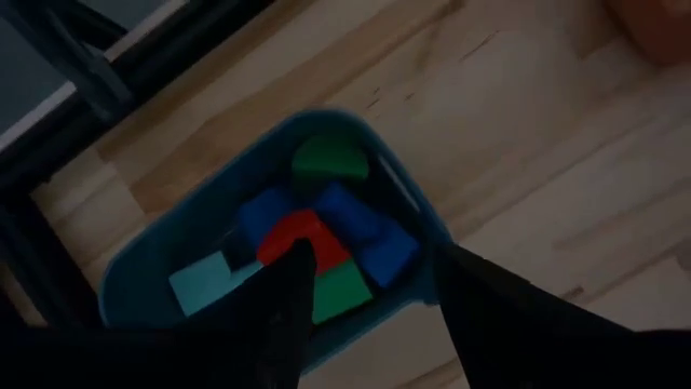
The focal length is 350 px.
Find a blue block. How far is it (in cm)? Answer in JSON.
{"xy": [384, 257], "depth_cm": 17.9}
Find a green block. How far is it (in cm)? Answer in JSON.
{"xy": [341, 292], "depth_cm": 18.4}
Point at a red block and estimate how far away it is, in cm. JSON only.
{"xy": [300, 225], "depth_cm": 17.1}
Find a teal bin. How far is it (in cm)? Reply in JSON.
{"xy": [137, 303], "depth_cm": 17.9}
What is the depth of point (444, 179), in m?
0.20
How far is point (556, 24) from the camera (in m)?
0.19
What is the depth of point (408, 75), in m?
0.20
